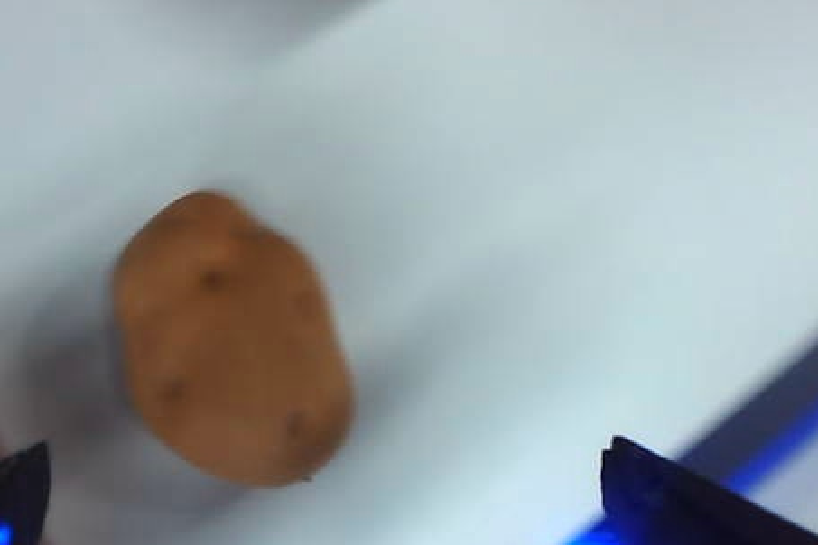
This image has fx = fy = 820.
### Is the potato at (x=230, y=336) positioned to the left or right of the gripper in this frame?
left

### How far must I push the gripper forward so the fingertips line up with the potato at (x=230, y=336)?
8.8 centimeters

